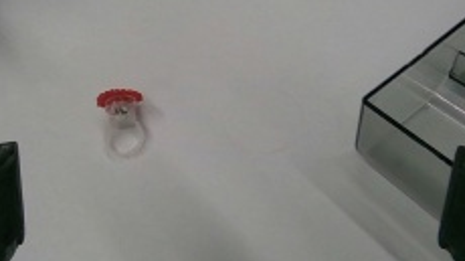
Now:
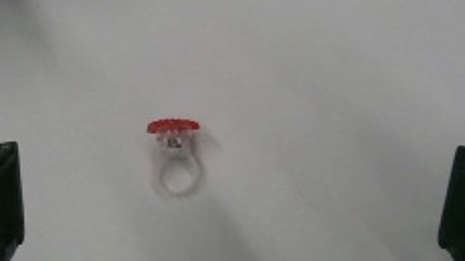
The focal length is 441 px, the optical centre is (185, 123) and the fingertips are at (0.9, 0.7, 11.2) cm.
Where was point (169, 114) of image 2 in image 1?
[115, 86]
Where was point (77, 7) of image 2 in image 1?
[36, 14]
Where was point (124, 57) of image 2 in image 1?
[76, 49]
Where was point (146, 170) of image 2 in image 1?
[98, 140]
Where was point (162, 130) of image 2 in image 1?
[110, 102]
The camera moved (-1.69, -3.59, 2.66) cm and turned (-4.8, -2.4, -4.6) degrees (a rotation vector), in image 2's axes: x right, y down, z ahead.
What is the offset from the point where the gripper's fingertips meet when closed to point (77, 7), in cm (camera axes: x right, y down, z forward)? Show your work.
Same point in image 1: (36, 14)
Lens distortion: small
Without the rotation = (36, 14) rotated by (4.8, 2.4, 4.6) degrees = (64, -36)
Shift in y = -36 - 7 = -43 px
Pixels from centre = -36 - 123 = -159 px
Depth = (focal length * move down - pixels from centre * move ahead) / shift = (441 * (-3.59) - (-159) * 2.66) / (-43) = (-1583.19 - (-422.94)) / (-43) = -1160.25 / (-43) = 27.0 cm
Right of the camera = (x - centre x) * depth / focal length = (77 - 185) * 27.0 / 441 = -6.6 cm
Down from the camera = (y - centre y) * depth / focal length = (7 - 123) * 27.0 / 441 = -7.1 cm
Offset = (right, down, depth) - fingertips = (-6.6, -7.1, 27.0) - (0.9, 0.7, 11.2) = (-7.5, -7.8, 15.8) cm
Would the fingertips close on that exact spot? no
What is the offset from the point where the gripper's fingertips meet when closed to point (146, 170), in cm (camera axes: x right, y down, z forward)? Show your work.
Same point in image 1: (98, 140)
Lens distortion: small
Without the rotation = (98, 140) rotated by (4.8, 2.4, 4.6) degrees = (117, 97)
Shift in y = 97 - 170 = -73 px
Pixels from centre = 97 - 123 = -26 px
Depth = (focal length * move down - pixels from centre * move ahead) / shift = (441 * (-3.59) - (-26) * 2.66) / (-73) = (-1583.19 - (-69.16)) / (-73) = -1514.03 / (-73) = 20.7 cm
Right of the camera = (x - centre x) * depth / focal length = (146 - 185) * 20.7 / 441 = -1.8 cm
Down from the camera = (y - centre y) * depth / focal length = (170 - 123) * 20.7 / 441 = 2.2 cm
Offset = (right, down, depth) - fingertips = (-1.8, 2.2, 20.7) - (0.9, 0.7, 11.2) = (-2.7, 1.5, 9.5) cm
Would the fingertips close on that exact spot? no
